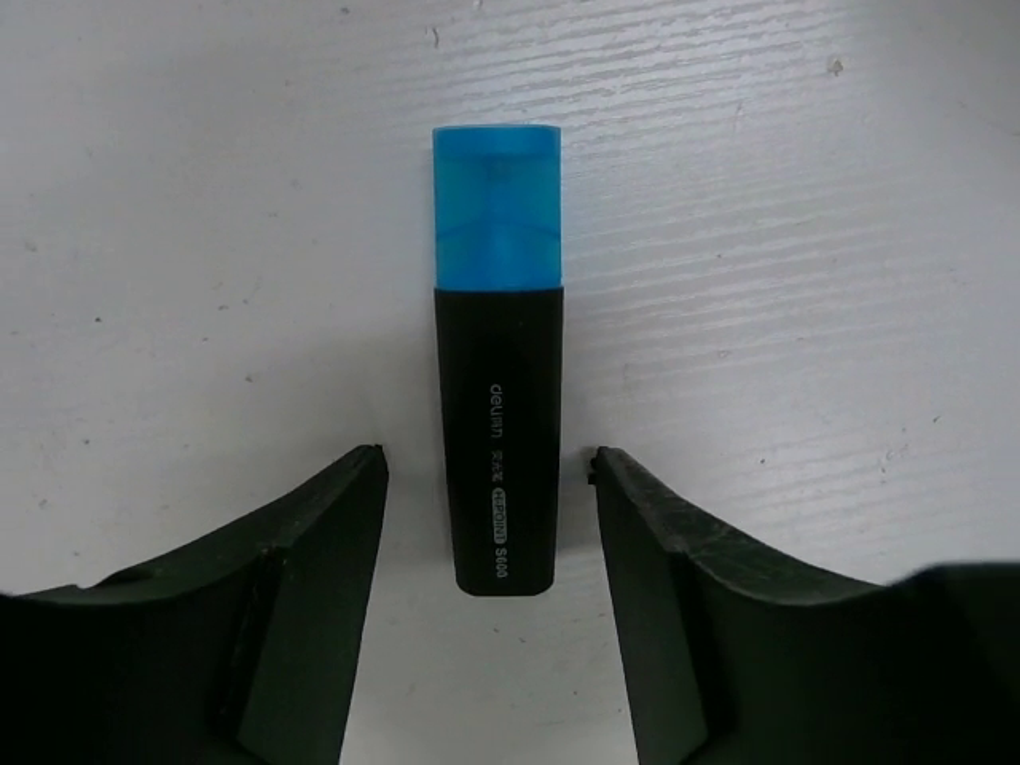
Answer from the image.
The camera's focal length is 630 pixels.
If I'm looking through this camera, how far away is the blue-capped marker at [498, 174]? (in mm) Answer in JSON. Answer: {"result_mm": 120}
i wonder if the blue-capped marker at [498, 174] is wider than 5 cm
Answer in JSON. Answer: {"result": false}
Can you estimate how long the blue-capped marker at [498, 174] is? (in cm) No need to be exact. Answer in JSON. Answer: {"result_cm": 10}
